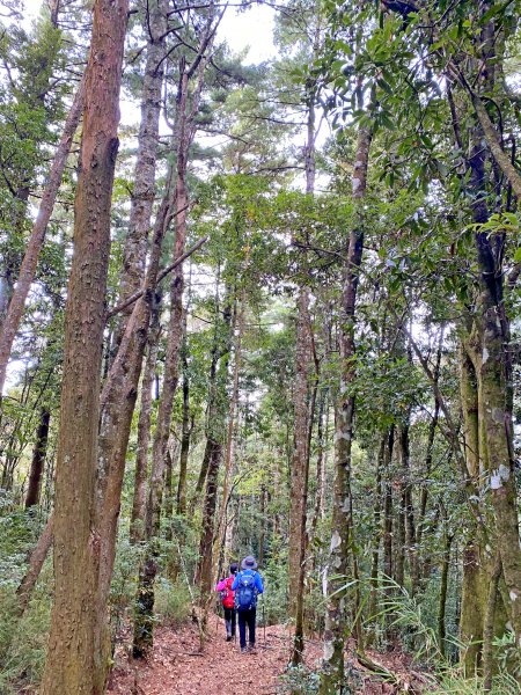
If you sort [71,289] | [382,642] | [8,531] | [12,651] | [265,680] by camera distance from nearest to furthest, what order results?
[71,289] < [12,651] < [265,680] < [8,531] < [382,642]

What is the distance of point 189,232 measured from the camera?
13484 millimetres

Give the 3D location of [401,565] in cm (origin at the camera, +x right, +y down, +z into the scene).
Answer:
(334, 518, 1118)

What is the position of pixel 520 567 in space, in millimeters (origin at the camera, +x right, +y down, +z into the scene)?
(1201, 1013, 2174)

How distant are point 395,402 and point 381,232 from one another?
1.97 meters

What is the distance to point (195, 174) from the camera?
13930 millimetres

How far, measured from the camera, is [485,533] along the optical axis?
301cm

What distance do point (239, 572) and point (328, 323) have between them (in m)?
5.66

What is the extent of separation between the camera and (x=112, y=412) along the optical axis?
12.2ft

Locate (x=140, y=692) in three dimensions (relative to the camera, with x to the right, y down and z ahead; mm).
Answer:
(-1488, 4277, 5844)

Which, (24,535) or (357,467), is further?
(357,467)

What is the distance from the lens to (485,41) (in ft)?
9.16

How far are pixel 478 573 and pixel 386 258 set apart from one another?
15.2 feet

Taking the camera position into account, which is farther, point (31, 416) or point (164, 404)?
point (31, 416)

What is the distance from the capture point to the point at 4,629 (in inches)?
206

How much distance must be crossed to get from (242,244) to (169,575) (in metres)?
11.0

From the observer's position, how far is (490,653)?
2.44m

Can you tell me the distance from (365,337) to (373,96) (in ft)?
7.52

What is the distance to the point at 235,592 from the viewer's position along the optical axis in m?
9.25

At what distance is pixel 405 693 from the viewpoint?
124 inches

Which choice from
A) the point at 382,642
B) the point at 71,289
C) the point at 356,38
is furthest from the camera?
the point at 382,642

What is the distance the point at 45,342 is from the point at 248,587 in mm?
9456

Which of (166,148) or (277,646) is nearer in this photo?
(277,646)
